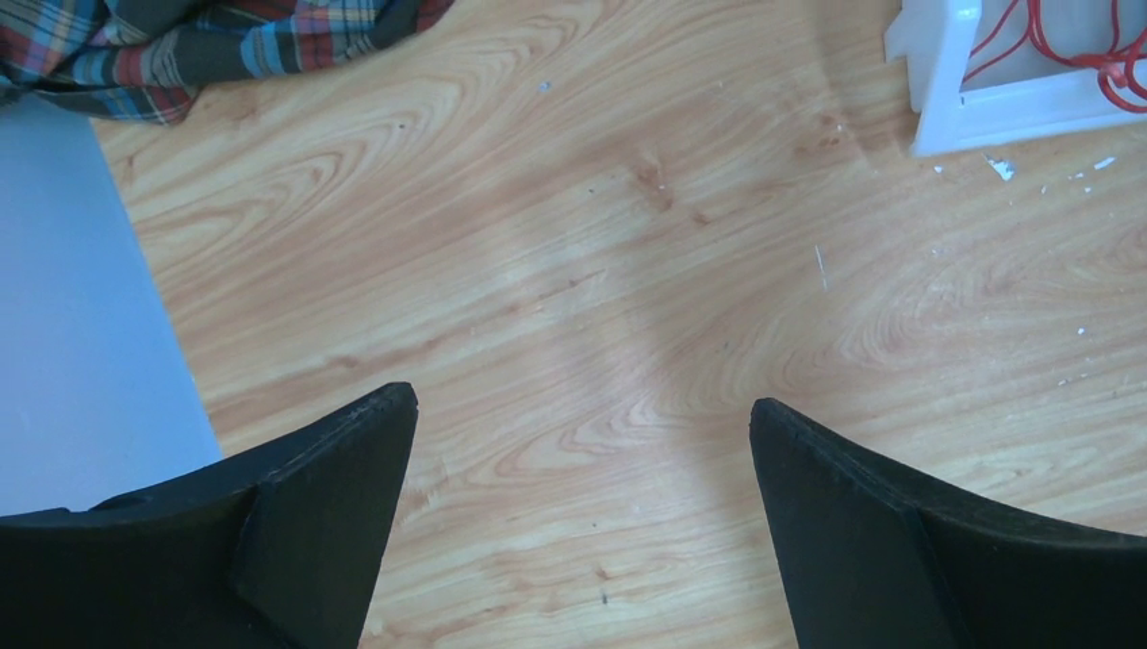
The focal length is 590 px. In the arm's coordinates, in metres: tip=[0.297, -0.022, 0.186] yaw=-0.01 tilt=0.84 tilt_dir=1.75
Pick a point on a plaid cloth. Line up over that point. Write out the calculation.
Plaid cloth: at (116, 57)
Spot straight below the gripper: (651, 349)
Gap right in the image ≈ -0.306 m
Gap up in the image ≈ 0.162 m
Image right, in the arm's axes = (cos(yaw), sin(yaw)) = (cos(-0.01), sin(-0.01)) = (1.000, -0.010)
Image up, in the arm's axes = (-sin(yaw), cos(yaw)) = (0.010, 1.000)
Move = gap right × image right + gap up × image up = -0.306 × (1.000, -0.010) + 0.162 × (0.010, 1.000) = (-0.304, 0.165) m
Goal = tip + move = (0.297, -0.022) + (-0.304, 0.165) = (-0.007, 0.143) m
Length of the move = √((-0.304)² + 0.165²) = 0.346 m
Lined up before moving (within 0.02 m)? 0.346 ≥ 0.02, so no
